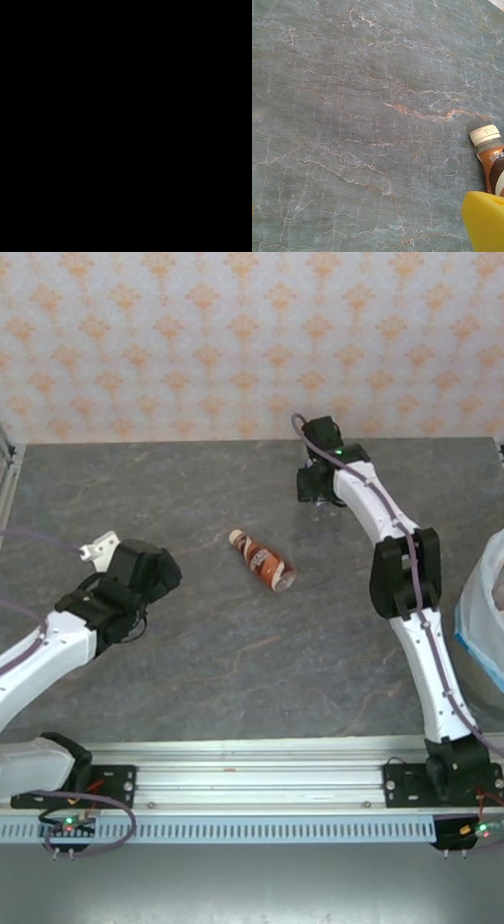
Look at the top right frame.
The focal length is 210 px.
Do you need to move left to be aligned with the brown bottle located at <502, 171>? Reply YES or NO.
NO
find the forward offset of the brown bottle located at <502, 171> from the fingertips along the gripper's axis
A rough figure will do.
0.13 m
